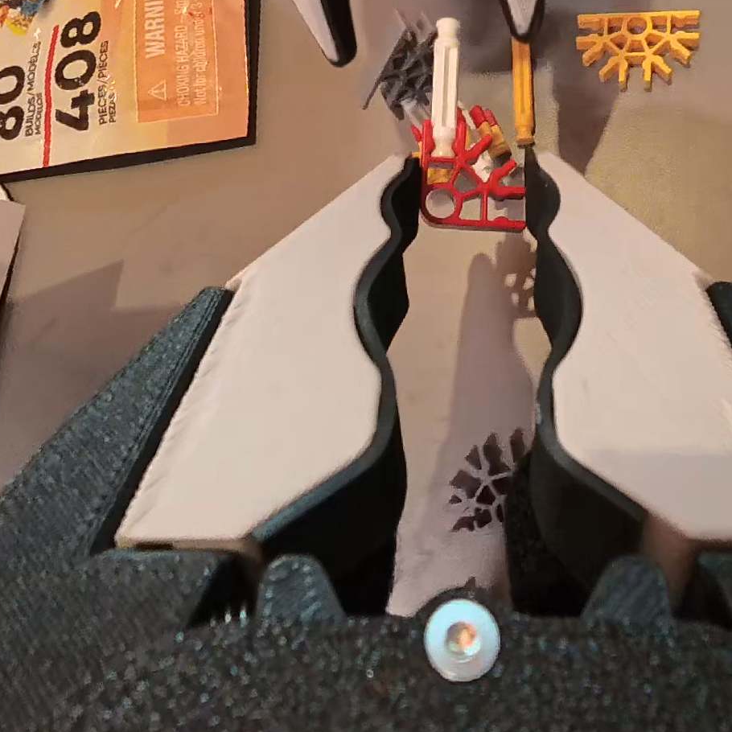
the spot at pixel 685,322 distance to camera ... 3.2 in
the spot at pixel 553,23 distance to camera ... 7.5 in
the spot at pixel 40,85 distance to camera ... 10.2 in
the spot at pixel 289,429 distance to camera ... 3.1 in
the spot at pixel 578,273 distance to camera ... 3.6 in
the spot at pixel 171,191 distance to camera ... 9.6 in
